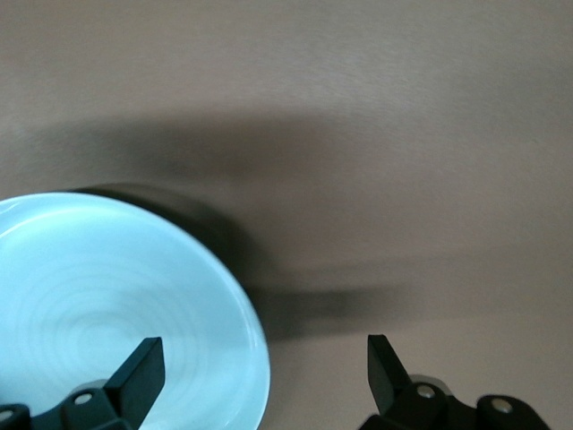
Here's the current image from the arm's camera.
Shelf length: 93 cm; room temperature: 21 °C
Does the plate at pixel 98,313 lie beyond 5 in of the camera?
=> yes
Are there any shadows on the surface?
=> Yes, there are.
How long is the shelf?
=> The shelf is 93 cm long.
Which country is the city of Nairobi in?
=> Kenya
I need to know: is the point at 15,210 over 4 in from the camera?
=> yes
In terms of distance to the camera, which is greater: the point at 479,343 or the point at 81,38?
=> the point at 479,343
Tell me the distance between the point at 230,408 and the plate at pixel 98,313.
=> ~3.6 in
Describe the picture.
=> A light blue plate sits at the lower left on a plain brownish-grey surface with dark shadows, and two black gripper fingers reach in from the bottom edge.
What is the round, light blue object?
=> A plate
